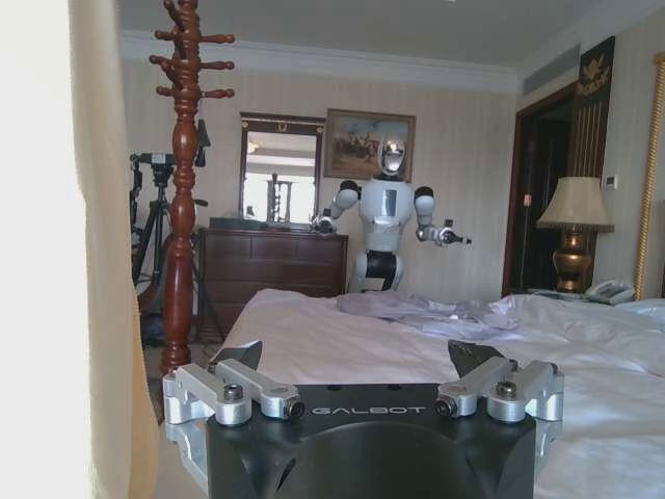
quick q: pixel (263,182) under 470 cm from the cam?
Yes.
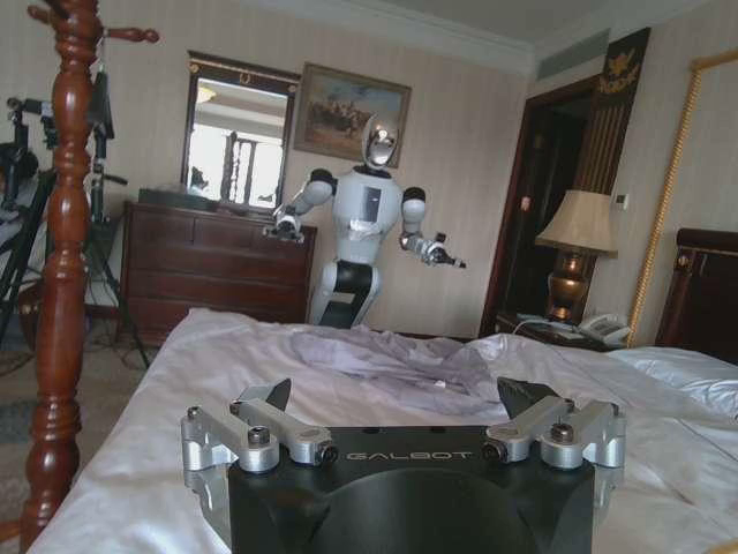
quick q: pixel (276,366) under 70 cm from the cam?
No.
